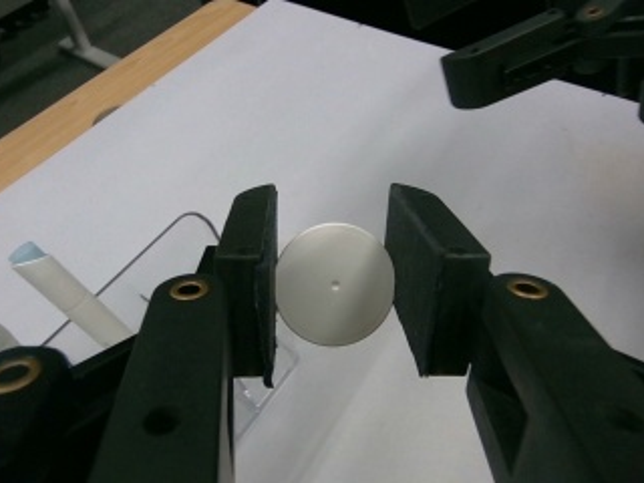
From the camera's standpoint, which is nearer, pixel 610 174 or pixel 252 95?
pixel 610 174

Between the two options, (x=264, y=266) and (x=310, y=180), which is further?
(x=310, y=180)

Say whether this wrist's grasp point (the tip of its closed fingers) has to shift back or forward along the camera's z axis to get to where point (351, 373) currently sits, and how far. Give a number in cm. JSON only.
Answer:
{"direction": "forward", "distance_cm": 15.1}

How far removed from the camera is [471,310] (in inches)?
3.18

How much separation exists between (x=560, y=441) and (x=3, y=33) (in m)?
2.45

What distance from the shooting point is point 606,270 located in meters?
0.29

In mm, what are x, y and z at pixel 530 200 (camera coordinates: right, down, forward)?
(155, -31, 332)

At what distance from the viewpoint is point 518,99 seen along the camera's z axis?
0.40 m

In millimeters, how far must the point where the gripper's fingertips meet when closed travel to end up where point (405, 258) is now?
23

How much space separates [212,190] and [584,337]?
1.062 ft

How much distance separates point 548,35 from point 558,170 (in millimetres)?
226

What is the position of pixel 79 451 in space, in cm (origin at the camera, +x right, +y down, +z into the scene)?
(-3.4, 2.9, 5.9)

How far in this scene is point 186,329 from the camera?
0.06m

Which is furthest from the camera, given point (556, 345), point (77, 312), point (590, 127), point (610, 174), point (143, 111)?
point (143, 111)

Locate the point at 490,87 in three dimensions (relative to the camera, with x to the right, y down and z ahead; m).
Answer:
(0.060, -0.056, 0.160)

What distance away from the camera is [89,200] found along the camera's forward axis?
1.163ft

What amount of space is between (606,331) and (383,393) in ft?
0.47

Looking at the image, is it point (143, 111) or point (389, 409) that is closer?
point (389, 409)

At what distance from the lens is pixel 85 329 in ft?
0.57

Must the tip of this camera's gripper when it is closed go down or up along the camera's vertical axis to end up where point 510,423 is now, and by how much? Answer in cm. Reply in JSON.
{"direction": "down", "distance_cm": 2.7}

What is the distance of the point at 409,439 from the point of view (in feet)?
0.79

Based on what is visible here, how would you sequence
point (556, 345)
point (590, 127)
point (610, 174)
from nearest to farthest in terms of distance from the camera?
point (556, 345) → point (610, 174) → point (590, 127)

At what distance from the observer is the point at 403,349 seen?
0.27 metres

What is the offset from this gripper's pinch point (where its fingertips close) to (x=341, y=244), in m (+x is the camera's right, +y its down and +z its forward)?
(-0.001, -0.001, -0.021)

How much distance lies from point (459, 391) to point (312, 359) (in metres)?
0.09

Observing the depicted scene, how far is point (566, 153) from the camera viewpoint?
35.7cm

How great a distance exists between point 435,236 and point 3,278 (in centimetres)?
34.8
